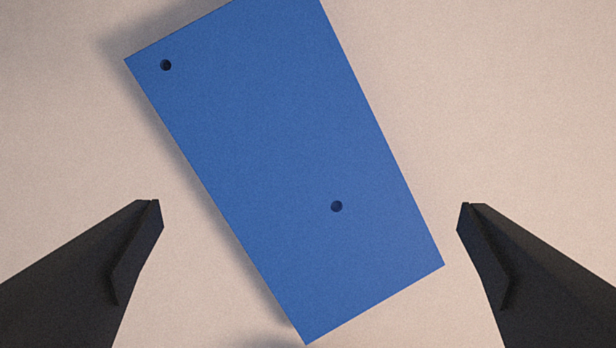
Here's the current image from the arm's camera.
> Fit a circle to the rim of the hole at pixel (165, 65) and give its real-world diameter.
0.5 cm
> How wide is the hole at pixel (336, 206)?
0.7 cm
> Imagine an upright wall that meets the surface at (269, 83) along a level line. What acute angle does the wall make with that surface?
90 degrees
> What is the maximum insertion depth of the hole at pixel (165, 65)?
0.9 cm
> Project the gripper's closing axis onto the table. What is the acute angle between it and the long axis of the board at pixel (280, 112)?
61 degrees
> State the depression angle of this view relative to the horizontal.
74 degrees
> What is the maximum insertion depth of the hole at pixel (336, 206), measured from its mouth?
0.4 cm
